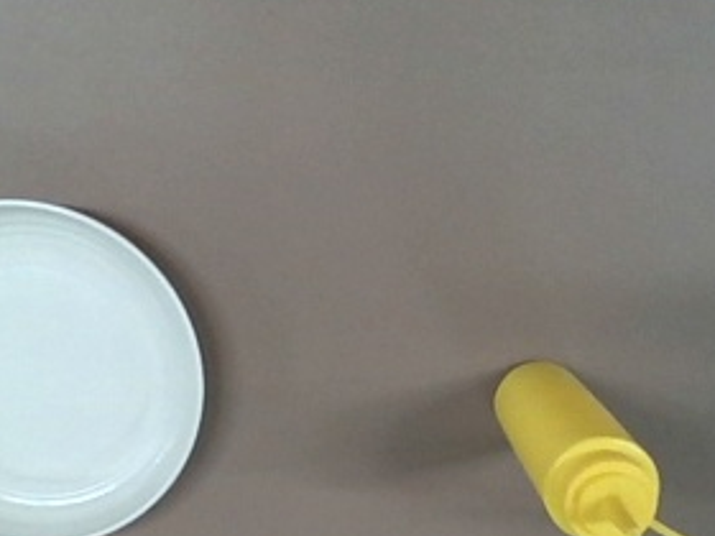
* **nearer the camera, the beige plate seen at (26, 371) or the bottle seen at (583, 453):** bottle
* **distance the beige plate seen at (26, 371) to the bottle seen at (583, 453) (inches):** 12.0
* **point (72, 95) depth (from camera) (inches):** 20.5
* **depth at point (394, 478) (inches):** 22.2
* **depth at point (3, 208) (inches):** 19.9
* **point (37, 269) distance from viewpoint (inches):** 20.8
